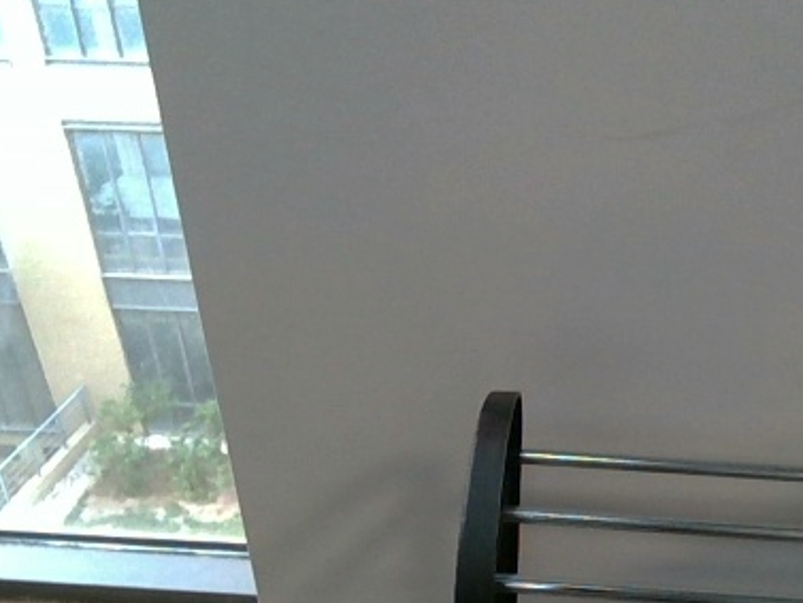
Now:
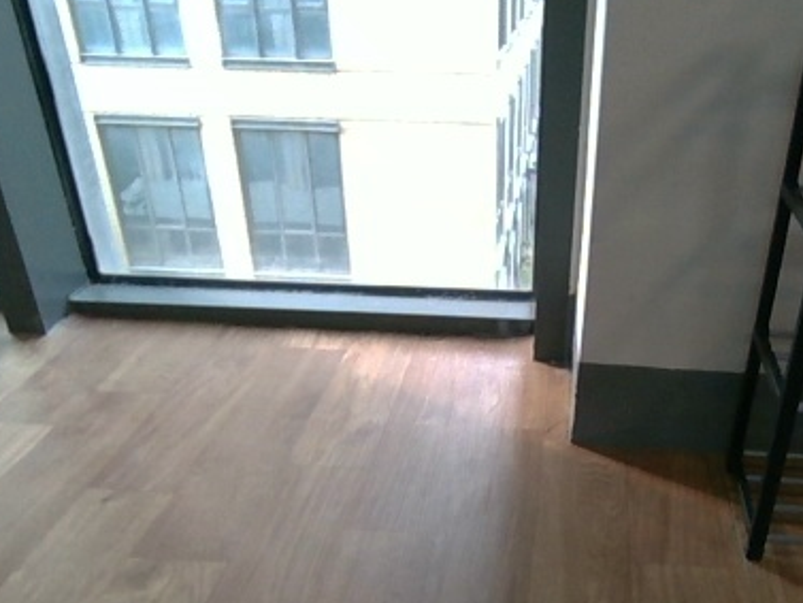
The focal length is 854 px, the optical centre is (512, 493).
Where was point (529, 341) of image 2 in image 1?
hidden
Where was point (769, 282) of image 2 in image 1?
hidden
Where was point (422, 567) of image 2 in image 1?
out of view
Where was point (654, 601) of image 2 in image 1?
out of view
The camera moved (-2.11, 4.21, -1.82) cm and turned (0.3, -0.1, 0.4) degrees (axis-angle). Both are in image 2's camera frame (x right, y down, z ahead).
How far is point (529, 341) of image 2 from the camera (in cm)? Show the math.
In image 1: hidden, so can't triangulate
Depth by eye ≈ 142.0 cm
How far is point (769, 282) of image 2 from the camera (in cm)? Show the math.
In image 1: hidden, so can't triangulate
Depth by eye ≈ 100.6 cm
